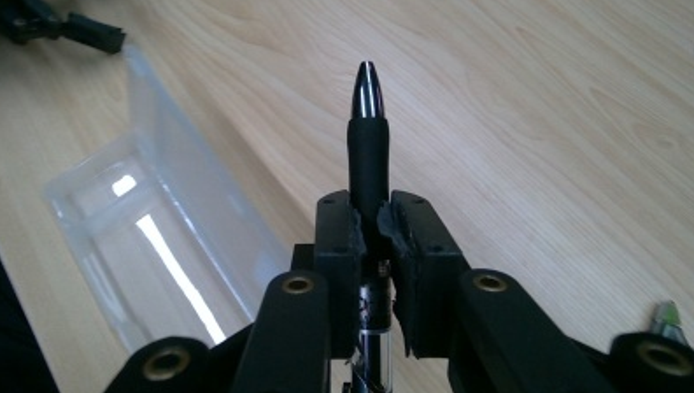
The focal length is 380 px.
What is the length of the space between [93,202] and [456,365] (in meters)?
0.286

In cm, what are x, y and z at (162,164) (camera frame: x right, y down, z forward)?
(-13.8, -2.4, 27.9)

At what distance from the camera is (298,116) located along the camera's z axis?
291 millimetres

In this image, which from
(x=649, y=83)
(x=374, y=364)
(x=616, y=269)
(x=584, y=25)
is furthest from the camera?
(x=584, y=25)

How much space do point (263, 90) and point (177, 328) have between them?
0.603ft

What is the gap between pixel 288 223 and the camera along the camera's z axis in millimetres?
262

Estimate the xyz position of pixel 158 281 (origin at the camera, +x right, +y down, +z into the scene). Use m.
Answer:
(-0.125, 0.057, 0.250)

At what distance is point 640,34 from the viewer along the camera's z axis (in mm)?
308

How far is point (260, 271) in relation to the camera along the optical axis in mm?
251

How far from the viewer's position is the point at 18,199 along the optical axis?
272mm

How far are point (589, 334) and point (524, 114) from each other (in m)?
0.154

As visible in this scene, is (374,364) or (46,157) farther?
(46,157)

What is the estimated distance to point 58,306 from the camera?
0.806 ft

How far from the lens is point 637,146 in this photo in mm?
275

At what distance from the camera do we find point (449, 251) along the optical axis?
2.94 inches

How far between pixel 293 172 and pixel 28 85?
24.0 cm

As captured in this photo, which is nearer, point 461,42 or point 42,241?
point 42,241

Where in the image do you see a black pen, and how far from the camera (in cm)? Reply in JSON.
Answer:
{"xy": [368, 142], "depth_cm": 9.2}
